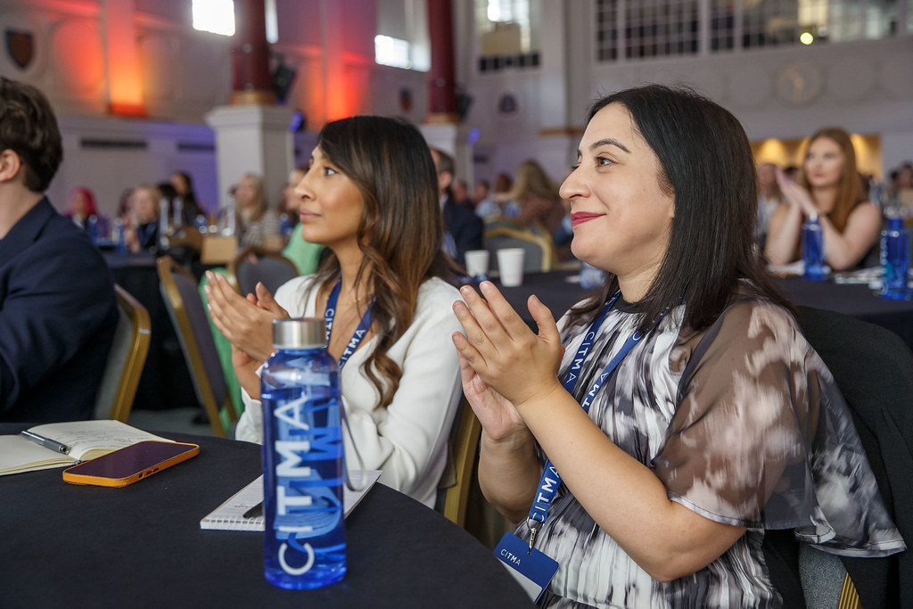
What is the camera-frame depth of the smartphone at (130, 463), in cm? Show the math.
Opposite edges: (75, 484), (190, 444)
True span across the line of sight ≈ 15.6 cm
Apparent span = sqrt((190 - 75)^2 + (484 - 444)^2) = 122 px
Focal length ≈ 810 px
Depth = focal length * true span / apparent span = 810 * 15.6 / 122 = 103.6 cm
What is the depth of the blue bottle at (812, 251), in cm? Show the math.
Opposite edges: (811, 214), (816, 280)
True span across the line of sight ≈ 24.0 cm
Apparent span = sqrt((816 - 811)^2 + (280 - 214)^2) = 66 px
Depth = focal length * true span / apparent span = 810 * 24.0 / 66 = 294.5 cm
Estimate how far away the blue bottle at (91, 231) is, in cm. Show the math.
Opposite edges: (95, 214), (94, 244)
True span across the line of sight ≈ 23.0 cm
Apparent span = sqrt((95 - 94)^2 + (244 - 214)^2) = 30 px
Depth = focal length * true span / apparent span = 810 * 23.0 / 30 = 621.0 cm
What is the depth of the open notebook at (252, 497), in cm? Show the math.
Opposite edges: (201, 528), (379, 472)
True span across the line of sight ≈ 20.1 cm
Apparent span = sqrt((379 - 201)^2 + (528 - 472)^2) = 187 px
Depth = focal length * true span / apparent span = 810 * 20.1 / 187 = 87.1 cm
